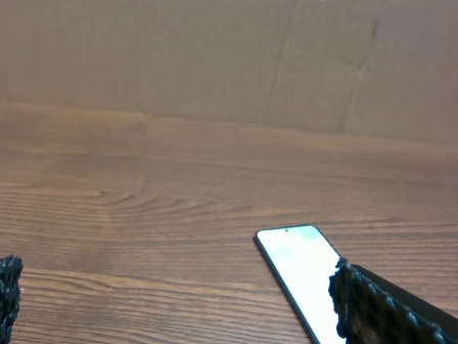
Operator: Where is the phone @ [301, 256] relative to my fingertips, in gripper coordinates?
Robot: right by 12.0 centimeters, down by 15.8 centimeters, forward by 18.3 centimeters
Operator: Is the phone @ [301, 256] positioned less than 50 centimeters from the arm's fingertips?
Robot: yep
